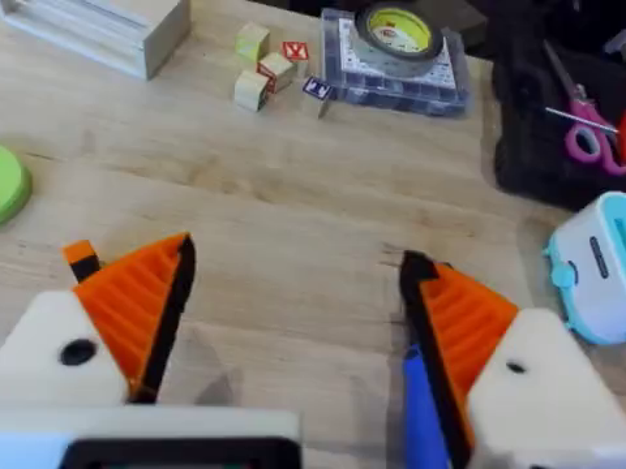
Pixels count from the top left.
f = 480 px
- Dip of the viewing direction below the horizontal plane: 58 deg
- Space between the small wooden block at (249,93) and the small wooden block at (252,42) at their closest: 0.049 metres
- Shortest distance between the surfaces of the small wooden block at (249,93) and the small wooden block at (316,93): 0.042 metres
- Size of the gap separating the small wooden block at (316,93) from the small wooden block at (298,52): 0.027 metres
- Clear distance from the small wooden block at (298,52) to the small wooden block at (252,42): 0.019 metres
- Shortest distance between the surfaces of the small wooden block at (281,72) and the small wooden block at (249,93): 0.011 metres
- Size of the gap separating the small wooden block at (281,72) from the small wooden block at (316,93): 0.024 metres
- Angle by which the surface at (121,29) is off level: 62 deg
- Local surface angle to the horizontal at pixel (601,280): 90 deg
